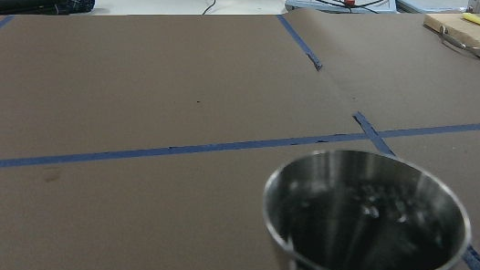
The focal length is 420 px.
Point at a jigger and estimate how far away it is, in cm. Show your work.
Location: (363, 225)
Endpoints: (266, 224), (469, 224)
Span in the image = 469 − 266 = 203 px
Actual span ≈ 8.1 cm
Depth = focal length × actual span / span in the image = 420 × 8.1 / 203 = 16.8 cm
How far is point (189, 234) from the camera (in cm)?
24.7
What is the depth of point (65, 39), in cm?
54.7
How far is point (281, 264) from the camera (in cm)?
15.2
